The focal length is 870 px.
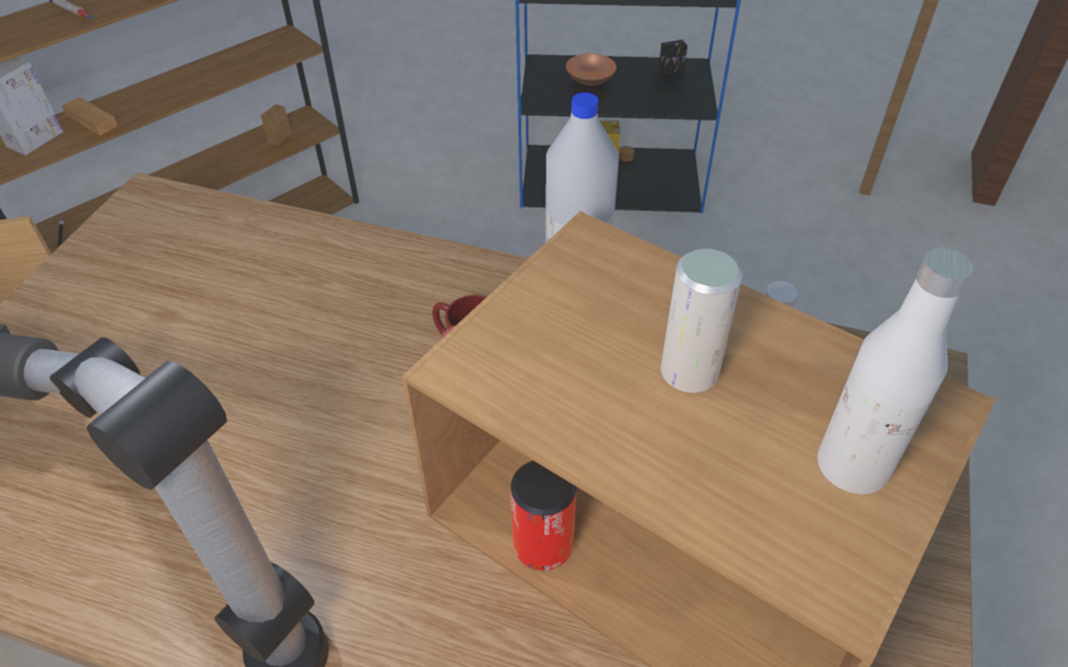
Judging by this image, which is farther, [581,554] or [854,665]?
[581,554]

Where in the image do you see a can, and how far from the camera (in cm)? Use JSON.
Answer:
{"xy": [700, 319], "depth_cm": 71.0}

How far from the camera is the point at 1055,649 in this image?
162.6 centimetres

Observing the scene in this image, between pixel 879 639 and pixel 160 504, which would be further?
pixel 160 504

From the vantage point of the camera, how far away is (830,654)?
34.18 inches

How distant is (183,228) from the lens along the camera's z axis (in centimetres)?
132.2

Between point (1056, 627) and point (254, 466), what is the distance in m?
1.526

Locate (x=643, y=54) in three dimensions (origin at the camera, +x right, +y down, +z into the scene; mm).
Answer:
(390, -992, 3077)

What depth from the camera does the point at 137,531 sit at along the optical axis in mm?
972

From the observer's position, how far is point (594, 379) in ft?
2.612

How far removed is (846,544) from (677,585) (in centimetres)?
27.4

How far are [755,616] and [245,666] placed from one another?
51.2 centimetres

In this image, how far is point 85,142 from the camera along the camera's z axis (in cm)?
190.2

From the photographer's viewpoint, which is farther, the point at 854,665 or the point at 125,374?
the point at 125,374

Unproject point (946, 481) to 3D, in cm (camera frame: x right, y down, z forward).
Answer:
(34.3, 12.3, 72.0)

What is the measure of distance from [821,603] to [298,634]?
1.578 ft

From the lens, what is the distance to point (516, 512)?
864 mm

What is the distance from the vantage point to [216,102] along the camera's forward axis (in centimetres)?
288.4
